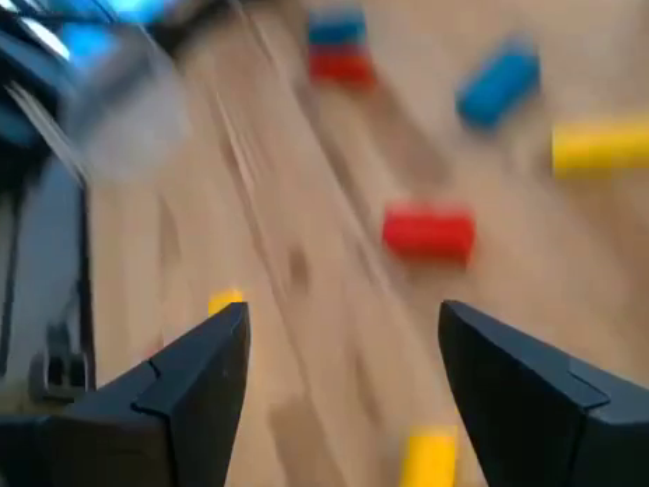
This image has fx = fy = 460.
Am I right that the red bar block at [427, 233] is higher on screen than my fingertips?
yes
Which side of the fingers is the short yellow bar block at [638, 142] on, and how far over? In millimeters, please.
198 mm right
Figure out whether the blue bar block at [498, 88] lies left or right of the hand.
right
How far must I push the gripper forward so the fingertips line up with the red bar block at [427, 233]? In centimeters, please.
20.2 cm
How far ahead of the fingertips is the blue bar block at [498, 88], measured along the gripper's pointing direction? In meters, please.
0.258 m
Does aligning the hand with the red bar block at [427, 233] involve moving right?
yes
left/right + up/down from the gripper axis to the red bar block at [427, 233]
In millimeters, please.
72 mm right, 49 mm down
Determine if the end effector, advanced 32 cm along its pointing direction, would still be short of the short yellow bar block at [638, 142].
no
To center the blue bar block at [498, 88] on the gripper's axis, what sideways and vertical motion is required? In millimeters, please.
130 mm right, 44 mm up
